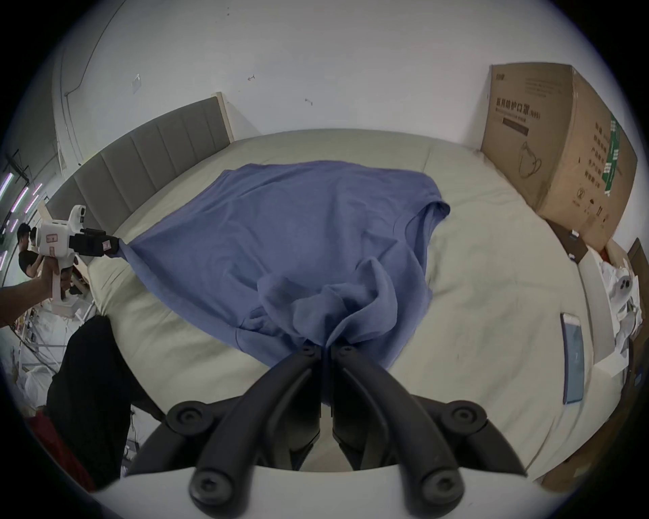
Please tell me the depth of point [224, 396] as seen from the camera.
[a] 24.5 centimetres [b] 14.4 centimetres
[b] 14.4 centimetres
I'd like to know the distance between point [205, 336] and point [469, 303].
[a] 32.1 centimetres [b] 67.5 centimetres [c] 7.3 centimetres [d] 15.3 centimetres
[a] 32.1 centimetres
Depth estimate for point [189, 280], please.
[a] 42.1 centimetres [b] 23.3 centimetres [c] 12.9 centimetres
[b] 23.3 centimetres
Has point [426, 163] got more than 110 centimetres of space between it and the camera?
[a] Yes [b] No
[b] No
